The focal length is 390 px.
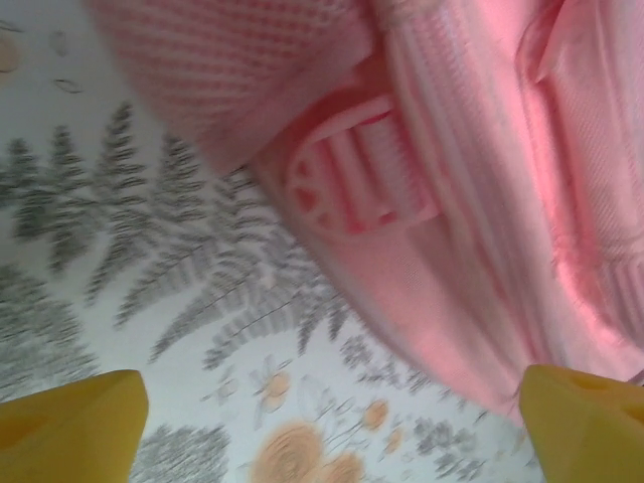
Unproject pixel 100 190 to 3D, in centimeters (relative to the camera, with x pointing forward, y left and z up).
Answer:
(12.8, 7.4, 1.7)

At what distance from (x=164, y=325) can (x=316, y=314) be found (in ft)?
0.23

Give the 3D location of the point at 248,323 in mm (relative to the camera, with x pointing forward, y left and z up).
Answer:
(166, 33, -34)

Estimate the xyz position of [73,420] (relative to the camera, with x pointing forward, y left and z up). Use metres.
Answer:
(0.069, 0.045, -0.032)

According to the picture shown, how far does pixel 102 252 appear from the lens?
0.426 ft

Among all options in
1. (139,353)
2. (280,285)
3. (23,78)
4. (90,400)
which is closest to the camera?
(90,400)

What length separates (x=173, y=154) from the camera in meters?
0.14

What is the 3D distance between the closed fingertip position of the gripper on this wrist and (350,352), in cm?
11.3

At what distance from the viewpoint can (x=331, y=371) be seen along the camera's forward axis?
0.647 feet

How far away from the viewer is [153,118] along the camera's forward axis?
136mm

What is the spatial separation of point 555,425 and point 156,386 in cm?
12.9

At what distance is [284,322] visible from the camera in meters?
0.18

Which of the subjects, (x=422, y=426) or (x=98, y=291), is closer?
(x=98, y=291)

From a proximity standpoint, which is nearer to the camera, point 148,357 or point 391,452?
point 148,357

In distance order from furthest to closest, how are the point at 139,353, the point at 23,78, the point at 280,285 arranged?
the point at 280,285, the point at 139,353, the point at 23,78

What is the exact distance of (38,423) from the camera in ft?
0.23

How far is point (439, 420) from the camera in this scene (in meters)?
0.26

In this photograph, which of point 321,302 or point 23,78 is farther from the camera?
point 321,302

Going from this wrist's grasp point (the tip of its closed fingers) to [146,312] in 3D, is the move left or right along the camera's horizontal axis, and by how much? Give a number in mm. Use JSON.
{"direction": "left", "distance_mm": 66}

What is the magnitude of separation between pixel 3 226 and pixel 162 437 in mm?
91

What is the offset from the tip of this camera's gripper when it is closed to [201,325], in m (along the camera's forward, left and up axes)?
(0.060, 0.050, 0.002)

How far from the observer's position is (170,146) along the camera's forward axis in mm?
140

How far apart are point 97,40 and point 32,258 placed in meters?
0.07

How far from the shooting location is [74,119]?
0.12m

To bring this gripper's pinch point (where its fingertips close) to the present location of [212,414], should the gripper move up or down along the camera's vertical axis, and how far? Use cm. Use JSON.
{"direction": "down", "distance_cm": 3.6}

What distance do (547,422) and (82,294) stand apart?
0.448ft
